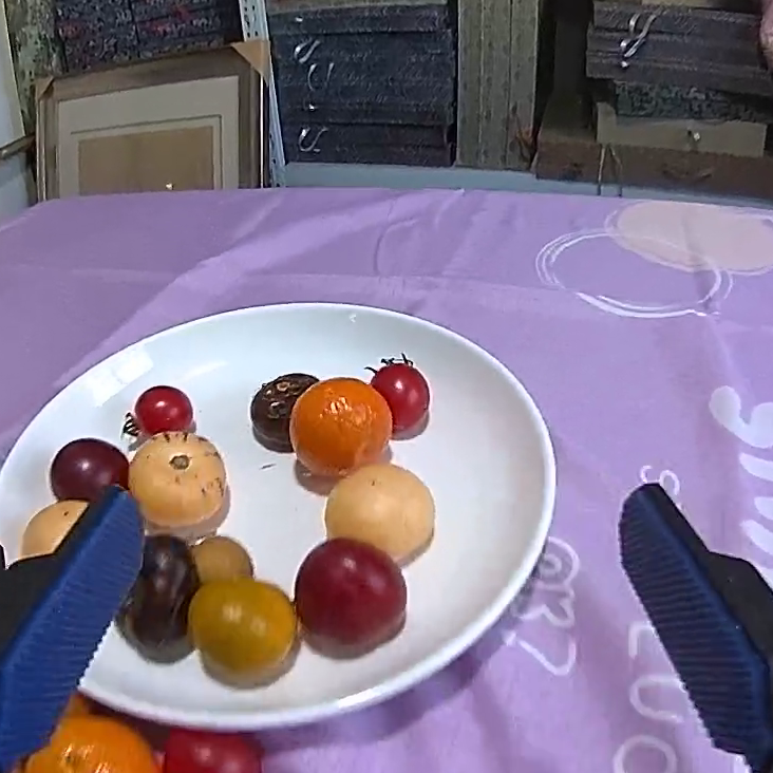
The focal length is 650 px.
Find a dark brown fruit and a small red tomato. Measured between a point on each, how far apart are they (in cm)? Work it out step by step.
Dark brown fruit: at (282, 411), depth ≈ 31.3 cm
Small red tomato: at (398, 392), depth ≈ 31.5 cm
Offset across the image ≈ 5.7 cm
Depth offset = 31.5 - 31.3 = 0.2 cm
Total distance = √(offset across the image² + depth offset²) = √(5.7² + 0.2²) = 5.7 cm
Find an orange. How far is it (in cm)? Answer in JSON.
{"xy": [340, 423], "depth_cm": 27.6}
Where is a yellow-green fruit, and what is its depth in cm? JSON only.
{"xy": [242, 628], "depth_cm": 19.9}
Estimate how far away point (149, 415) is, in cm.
31.6
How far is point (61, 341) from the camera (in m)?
0.448
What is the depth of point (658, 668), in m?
0.200
